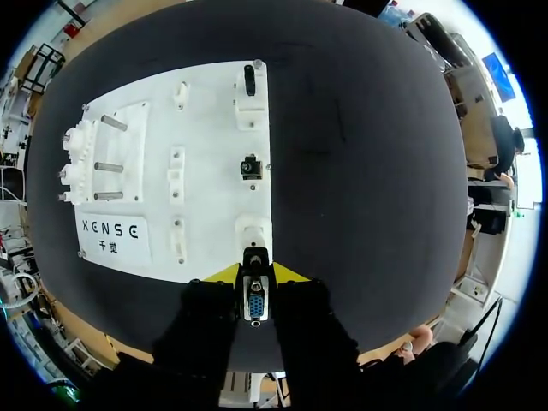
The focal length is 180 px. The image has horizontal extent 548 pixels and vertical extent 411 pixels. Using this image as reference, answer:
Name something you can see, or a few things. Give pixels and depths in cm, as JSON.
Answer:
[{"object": "white socket", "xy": [254, 233], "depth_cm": 14.0}, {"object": "plug", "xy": [256, 306], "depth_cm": 9.6}, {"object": "board", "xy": [172, 184], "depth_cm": 16.7}]

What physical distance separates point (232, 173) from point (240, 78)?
0.318 ft

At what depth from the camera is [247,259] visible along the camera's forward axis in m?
0.11

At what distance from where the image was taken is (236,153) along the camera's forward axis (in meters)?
0.17

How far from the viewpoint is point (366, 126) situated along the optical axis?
186 millimetres

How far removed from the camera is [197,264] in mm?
176

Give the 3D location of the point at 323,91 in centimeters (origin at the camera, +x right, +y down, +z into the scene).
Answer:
(7.1, -13.1, 18.1)

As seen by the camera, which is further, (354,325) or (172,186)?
(354,325)

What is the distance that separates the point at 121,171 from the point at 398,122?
0.36m

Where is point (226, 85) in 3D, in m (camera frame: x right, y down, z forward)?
(-0.041, -0.126, 0.167)

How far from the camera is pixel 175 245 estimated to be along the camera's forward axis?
0.17 m

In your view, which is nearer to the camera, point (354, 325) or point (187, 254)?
point (187, 254)

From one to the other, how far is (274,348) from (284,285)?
0.21 metres

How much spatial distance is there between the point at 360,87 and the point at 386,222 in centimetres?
18.1

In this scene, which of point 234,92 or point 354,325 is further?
point 354,325

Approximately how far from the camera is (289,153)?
183mm

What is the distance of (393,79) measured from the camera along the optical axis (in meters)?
0.18

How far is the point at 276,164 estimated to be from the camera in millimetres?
183
